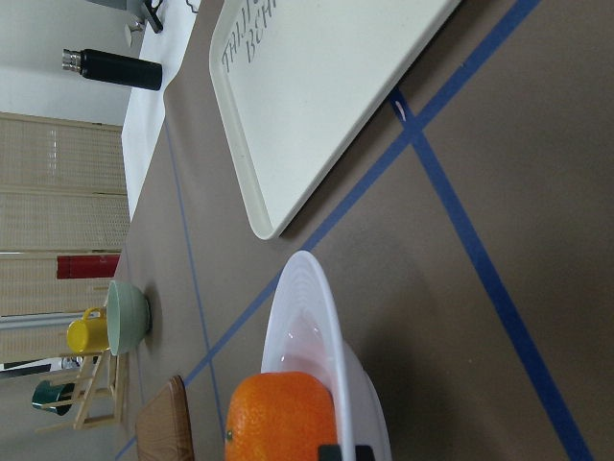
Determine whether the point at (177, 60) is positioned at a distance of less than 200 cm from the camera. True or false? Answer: true
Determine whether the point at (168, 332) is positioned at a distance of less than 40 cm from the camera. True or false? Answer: false
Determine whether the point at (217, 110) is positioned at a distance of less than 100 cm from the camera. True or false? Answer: true
